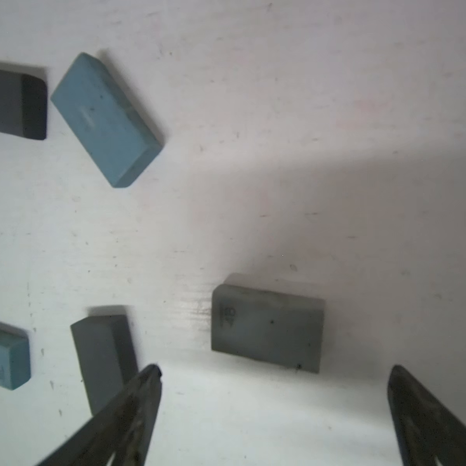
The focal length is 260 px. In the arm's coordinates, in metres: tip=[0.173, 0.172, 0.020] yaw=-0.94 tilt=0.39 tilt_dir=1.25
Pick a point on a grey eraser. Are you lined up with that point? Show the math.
Grey eraser: pixel (268, 327)
Spot straight below the gripper: (275, 368)
Offset right in the image ≈ -0.003 m
Offset up in the image ≈ 0.016 m
Image right, in the arm's axes = (cos(yaw), sin(yaw)) = (cos(-0.94), sin(-0.94)) = (0.590, -0.808)
Image up, in the arm's axes = (-sin(yaw), cos(yaw)) = (0.808, 0.590)
Move = offset right · image right + offset up · image up = -0.003 · (0.590, -0.808) + 0.016 · (0.808, 0.590) = (0.011, 0.012) m
New position = tip + move = (0.173, 0.172) + (0.011, 0.012) = (0.184, 0.184) m
Length of the move = √(0.011² + 0.012²) = 0.016 m
Lined up (within 0.02 m)? 0.016 < 0.02, so yes
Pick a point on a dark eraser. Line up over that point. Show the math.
Dark eraser: pixel (103, 354)
Spot straight below the gripper: (275, 368)
Offset right in the image ≈ -0.081 m
Offset up in the image ≈ -0.006 m, ignoring height (the point only appears above the landing spot because of the viewpoint)
Image right, in the arm's axes = (cos(yaw), sin(yaw)) = (cos(-0.94), sin(-0.94)) = (0.590, -0.808)
Image up, in the arm's axes = (-sin(yaw), cos(yaw)) = (0.808, 0.590)
Move = offset right · image right + offset up · image up = -0.081 · (0.590, -0.808) + (-0.006) · (0.808, 0.590) = (-0.053, 0.062) m
New position = tip + move = (0.173, 0.172) + (-0.053, 0.062) = (0.120, 0.234) m
Length of the move = √((-0.053)² + 0.062²) = 0.082 m
Already lined up (within 0.02 m)? 0.082 ≥ 0.02, so no
